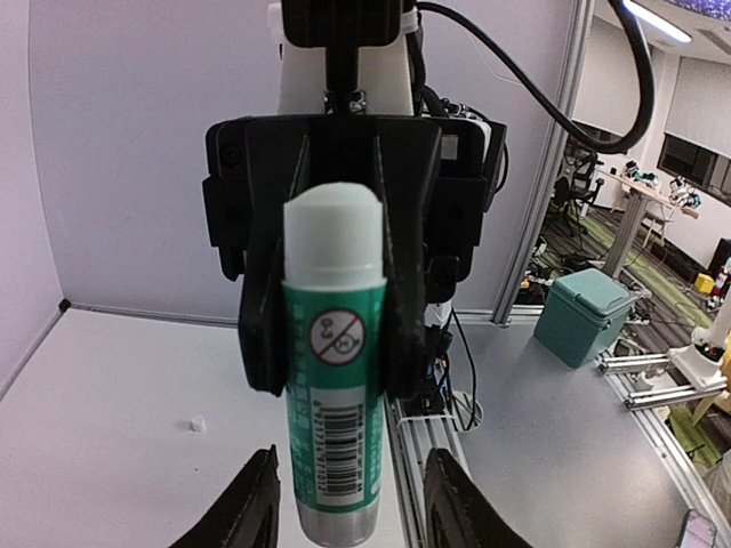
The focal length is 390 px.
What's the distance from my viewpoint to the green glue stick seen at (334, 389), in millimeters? 66 millimeters
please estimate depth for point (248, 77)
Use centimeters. 58.7 centimeters
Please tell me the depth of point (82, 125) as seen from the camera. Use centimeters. 58.0 centimeters
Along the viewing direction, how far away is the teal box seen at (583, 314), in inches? 28.5 inches
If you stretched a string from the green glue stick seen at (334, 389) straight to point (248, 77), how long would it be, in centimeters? 64.8 centimeters
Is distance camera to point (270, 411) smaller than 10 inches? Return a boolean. false
